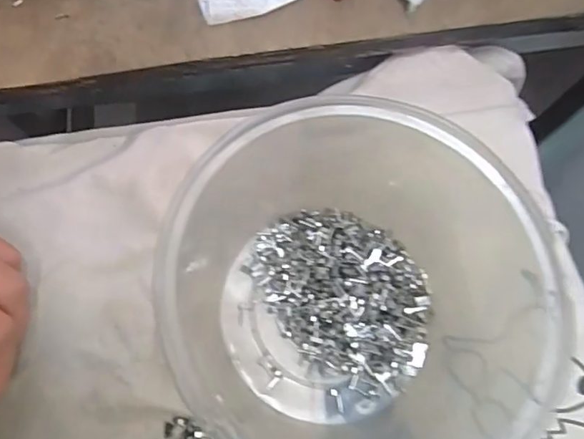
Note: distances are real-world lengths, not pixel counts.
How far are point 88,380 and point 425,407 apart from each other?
15.3 centimetres

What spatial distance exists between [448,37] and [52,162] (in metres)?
0.220

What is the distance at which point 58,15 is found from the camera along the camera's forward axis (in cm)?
26.7

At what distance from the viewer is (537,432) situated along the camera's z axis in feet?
0.844

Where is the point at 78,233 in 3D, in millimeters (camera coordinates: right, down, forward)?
(-107, 6, 255)

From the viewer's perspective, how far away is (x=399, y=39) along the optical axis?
27.8cm

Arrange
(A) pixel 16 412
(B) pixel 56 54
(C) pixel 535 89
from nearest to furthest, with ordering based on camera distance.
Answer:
(A) pixel 16 412 < (B) pixel 56 54 < (C) pixel 535 89

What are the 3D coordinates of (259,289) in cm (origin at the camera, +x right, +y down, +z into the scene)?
(-1.7, 3.3, 26.2)

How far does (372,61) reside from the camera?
0.292 m

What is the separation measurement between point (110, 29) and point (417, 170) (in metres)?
0.176

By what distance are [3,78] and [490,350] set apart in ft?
0.893

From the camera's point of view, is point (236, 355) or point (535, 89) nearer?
point (236, 355)

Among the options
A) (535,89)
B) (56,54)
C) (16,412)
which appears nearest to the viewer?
(16,412)

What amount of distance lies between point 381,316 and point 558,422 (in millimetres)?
90

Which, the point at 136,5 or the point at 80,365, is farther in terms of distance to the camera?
the point at 136,5

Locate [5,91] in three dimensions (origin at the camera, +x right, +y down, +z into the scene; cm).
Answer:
(-14.8, -6.6, 25.5)

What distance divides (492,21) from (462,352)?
16.8 cm

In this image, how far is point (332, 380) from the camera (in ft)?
0.834

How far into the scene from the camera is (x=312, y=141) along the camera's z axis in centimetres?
28.0

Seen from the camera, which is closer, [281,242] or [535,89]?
[281,242]

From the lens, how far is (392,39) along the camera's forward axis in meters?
0.278

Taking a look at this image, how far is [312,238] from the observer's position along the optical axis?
267mm

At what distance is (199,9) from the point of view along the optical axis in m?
0.271
